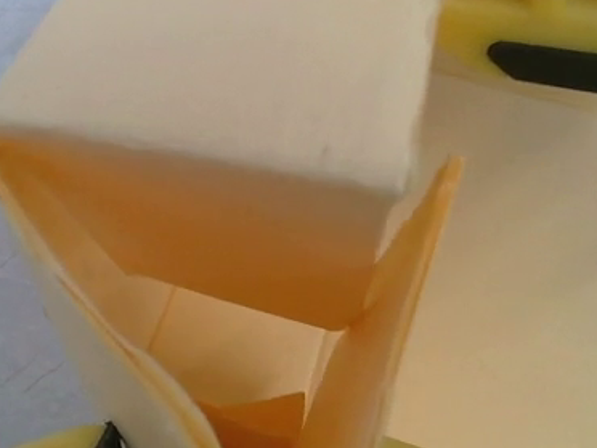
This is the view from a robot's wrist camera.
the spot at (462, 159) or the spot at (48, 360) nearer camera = spot at (48, 360)
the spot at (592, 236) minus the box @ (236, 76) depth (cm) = 13.3
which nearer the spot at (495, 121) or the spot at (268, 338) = spot at (268, 338)
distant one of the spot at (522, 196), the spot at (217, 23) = spot at (522, 196)
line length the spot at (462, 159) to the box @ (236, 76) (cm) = 15.1
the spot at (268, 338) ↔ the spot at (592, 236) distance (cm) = 9.8
